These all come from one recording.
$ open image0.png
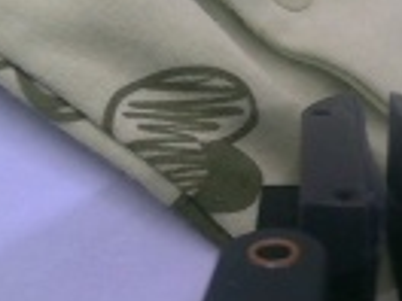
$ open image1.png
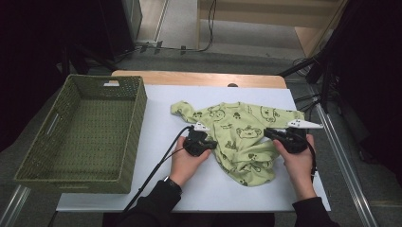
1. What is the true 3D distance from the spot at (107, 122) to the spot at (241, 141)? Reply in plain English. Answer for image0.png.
Just about 22mm.
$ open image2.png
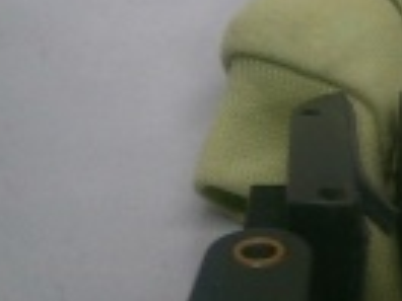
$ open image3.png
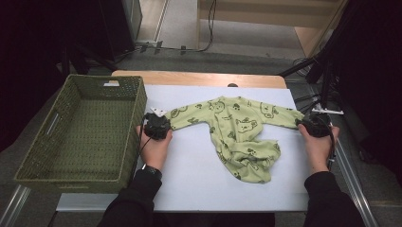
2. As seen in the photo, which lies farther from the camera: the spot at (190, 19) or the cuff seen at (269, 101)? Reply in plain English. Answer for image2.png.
The spot at (190, 19) is more distant.
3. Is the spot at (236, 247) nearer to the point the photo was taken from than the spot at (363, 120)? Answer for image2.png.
yes
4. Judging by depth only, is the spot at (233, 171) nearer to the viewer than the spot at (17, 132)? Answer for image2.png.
yes
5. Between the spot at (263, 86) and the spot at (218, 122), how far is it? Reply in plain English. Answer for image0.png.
I'd say 9mm.
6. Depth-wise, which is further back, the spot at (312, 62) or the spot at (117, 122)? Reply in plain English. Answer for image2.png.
The spot at (117, 122) is more distant.
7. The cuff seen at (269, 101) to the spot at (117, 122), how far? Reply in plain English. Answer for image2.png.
Around 35mm, point to point.
